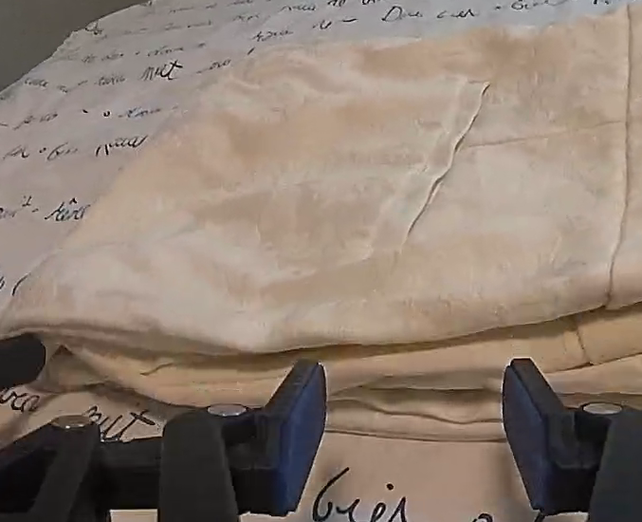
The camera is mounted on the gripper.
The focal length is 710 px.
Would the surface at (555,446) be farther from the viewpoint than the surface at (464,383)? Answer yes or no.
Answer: no
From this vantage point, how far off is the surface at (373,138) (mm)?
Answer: 286 millimetres
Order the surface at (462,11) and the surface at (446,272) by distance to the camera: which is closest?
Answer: the surface at (446,272)
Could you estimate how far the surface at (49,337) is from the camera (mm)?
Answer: 233 millimetres
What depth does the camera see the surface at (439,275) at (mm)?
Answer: 184 millimetres
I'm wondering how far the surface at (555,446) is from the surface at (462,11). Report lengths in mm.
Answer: 452 millimetres
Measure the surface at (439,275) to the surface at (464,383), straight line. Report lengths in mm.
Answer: 30 millimetres
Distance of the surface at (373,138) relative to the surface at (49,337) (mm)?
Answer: 149 millimetres
